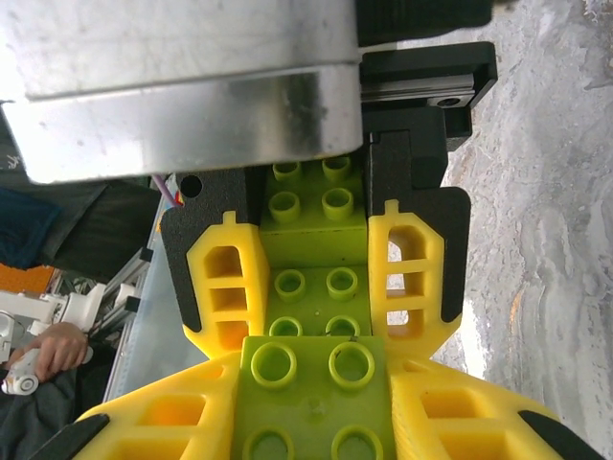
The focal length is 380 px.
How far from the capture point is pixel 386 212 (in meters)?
0.097

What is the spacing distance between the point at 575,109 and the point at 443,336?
0.579 feet

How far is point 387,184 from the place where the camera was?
0.095m

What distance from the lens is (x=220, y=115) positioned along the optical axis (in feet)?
0.124

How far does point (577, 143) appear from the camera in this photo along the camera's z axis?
198 mm

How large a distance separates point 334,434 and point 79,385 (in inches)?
42.87

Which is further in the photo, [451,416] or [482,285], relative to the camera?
[482,285]

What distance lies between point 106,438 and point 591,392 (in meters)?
0.183

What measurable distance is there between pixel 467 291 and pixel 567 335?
5.5 centimetres

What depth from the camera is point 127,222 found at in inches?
38.78

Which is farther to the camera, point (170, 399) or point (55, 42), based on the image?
point (170, 399)

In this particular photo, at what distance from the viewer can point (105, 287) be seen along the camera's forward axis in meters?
1.009

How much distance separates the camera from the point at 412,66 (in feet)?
0.307

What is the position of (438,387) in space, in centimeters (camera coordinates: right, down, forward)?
(2.4, 2.9, 7.0)

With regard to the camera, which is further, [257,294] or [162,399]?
[257,294]

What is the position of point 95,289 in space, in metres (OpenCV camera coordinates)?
(-0.574, 0.161, 1.003)

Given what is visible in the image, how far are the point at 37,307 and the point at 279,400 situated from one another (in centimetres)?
112.1

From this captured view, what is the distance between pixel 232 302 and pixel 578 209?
177mm

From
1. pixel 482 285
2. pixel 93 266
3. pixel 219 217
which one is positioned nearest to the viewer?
pixel 219 217

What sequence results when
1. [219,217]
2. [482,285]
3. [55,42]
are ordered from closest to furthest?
[55,42] < [219,217] < [482,285]

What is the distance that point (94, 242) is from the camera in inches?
37.14

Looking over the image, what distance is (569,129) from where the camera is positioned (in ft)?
0.669

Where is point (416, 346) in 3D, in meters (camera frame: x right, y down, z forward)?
(0.032, 0.034, 0.108)
